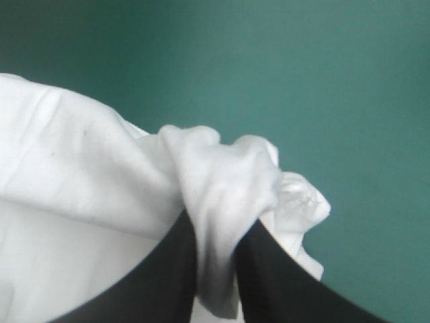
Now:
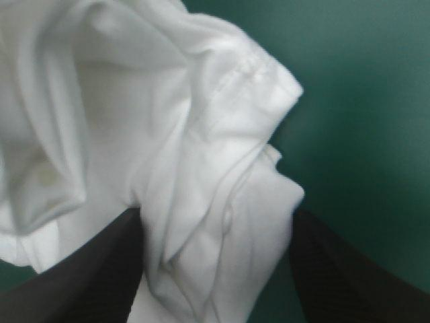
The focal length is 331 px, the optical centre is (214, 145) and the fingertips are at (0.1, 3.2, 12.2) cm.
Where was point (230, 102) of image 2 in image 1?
[289, 215]
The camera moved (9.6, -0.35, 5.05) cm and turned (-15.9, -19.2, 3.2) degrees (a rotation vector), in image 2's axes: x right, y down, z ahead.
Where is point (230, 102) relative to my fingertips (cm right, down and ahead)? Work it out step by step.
Match in image 1: (289, 215)
Lens distortion: small
With the camera's turn undone = (289, 215) rotated by (15.9, 19.2, -3.2) degrees = (420, 116)
Disparity in x = 420 - 230 = 190 px
Pixels from centre = 420 - 214 = 206 px
Depth = (focal length * move right - pixels from centre * move ahead) / disparity = (331 * 9.6 - 206 * 5.05) / 190 = (3177.6 - 1040.3) / 190 = 2137.3 / 190 = 11.2 cm
Right of the camera = (x - centre x) * depth / focal length = (230 - 214) * 11.2 / 331 = 0.5 cm
Down from the camera = (y - centre y) * depth / focal length = (102 - 145) * 11.2 / 331 = -1.5 cm
From the fingertips = (right, down, depth) - fingertips = (0.5, -1.5, 11.2) - (0.1, 3.2, 12.2) = (0.4, -4.7, -1.0) cm
Would the fingertips close on that exact spot? no
